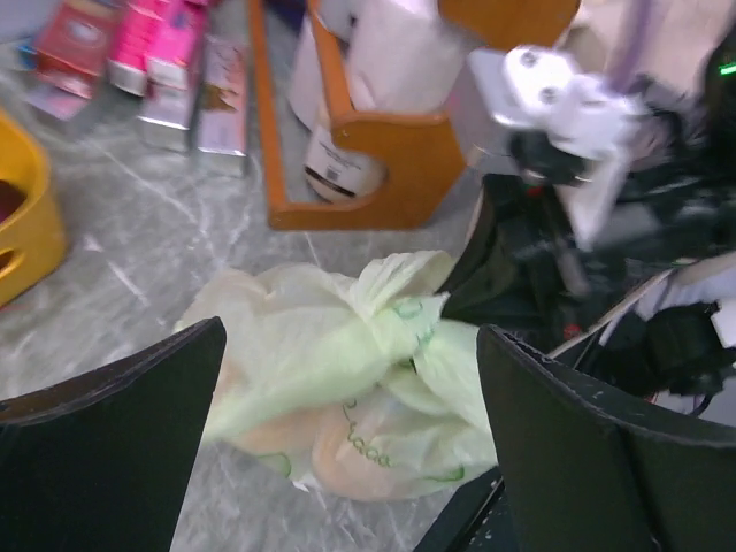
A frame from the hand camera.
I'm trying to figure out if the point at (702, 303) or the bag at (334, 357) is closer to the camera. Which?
The bag at (334, 357).
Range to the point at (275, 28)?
648 mm.
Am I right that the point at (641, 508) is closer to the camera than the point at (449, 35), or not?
Yes.
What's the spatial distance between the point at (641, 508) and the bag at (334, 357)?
200 mm.
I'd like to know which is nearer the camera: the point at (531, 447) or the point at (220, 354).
The point at (531, 447).
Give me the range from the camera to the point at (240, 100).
524 mm.
